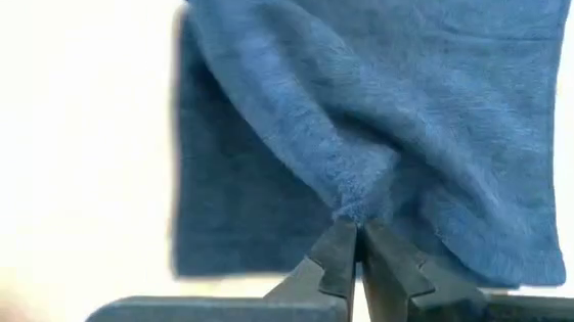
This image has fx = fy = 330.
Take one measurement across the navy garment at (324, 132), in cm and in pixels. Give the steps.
Real span ~ 18.4 cm
Endpoints: (179, 130), (553, 137)
Apparent span = sqrt((553 - 179)**2 + (137 - 130)**2) = 374 px
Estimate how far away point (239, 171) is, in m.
0.14
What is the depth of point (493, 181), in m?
0.16
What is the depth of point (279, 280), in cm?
14.3
